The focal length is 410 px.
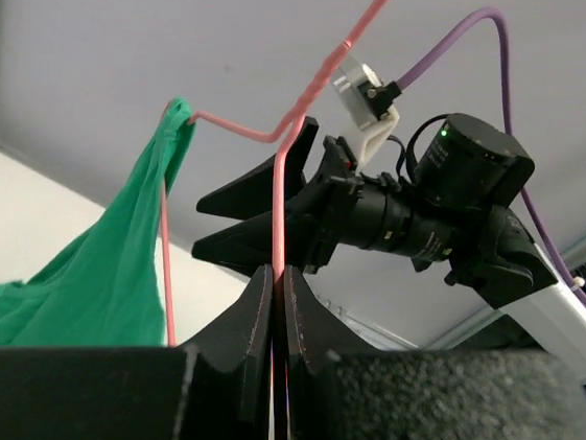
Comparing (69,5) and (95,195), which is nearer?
(69,5)

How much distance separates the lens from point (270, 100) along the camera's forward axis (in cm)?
65.7

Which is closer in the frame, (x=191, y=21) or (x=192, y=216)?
(x=191, y=21)

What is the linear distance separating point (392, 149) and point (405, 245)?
1.148 ft

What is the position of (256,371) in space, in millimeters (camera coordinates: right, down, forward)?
(-6, 25, 66)

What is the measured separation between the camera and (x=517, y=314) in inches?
15.26

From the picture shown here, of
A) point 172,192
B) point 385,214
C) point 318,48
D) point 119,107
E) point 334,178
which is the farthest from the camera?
point 172,192

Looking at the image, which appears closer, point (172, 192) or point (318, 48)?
point (318, 48)

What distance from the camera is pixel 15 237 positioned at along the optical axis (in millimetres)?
631

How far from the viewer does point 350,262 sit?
0.823 meters

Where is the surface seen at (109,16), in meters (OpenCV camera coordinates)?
(-0.282, -0.312, 0.620)

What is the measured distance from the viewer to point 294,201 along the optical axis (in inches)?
11.49

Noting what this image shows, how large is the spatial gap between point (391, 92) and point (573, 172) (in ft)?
1.755

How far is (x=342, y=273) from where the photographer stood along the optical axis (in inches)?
33.09

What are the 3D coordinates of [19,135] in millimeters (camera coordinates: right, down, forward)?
(-527, -163, 772)

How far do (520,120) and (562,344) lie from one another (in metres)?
0.349

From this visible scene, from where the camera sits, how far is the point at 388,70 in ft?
1.979

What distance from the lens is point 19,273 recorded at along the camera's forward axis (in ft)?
1.949

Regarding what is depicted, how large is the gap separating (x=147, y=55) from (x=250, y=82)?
0.556 feet

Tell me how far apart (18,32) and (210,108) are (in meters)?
0.335

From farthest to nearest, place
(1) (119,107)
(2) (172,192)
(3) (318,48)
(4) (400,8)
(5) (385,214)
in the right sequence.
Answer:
(2) (172,192), (1) (119,107), (3) (318,48), (4) (400,8), (5) (385,214)

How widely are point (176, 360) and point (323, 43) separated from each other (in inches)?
24.55

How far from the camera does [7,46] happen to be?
0.672m
